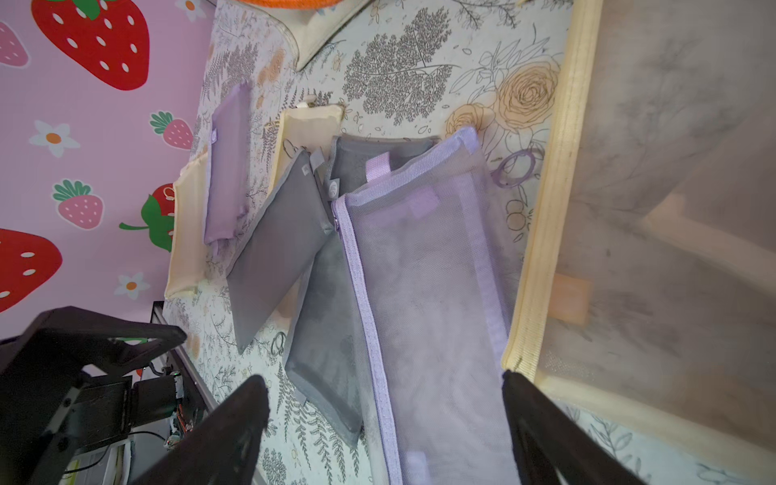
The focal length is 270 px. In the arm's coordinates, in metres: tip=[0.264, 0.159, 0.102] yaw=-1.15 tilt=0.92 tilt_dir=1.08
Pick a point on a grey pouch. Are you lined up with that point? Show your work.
Grey pouch: at (292, 226)
Where the gripper would land if it went straight down: (482, 354)
Error right in the image ~ -0.192 m
Error up in the image ~ 0.105 m
Image right, in the arm's axes = (cos(yaw), sin(yaw)) = (cos(-1.15), sin(-1.15)) = (0.408, -0.913)
Image up, in the arm's axes = (-sin(yaw), cos(yaw)) = (0.913, 0.408)
Move = error right * image right + error up * image up = -0.192 * (0.408, -0.913) + 0.105 * (0.913, 0.408) = (0.018, 0.218) m
Goal = tip + move = (0.264, 0.159) + (0.018, 0.218) = (0.282, 0.377) m
Length of the move = sqrt(0.018**2 + 0.218**2) = 0.219 m
Lined up (within 0.02 m)? 0.219 >= 0.02, so no
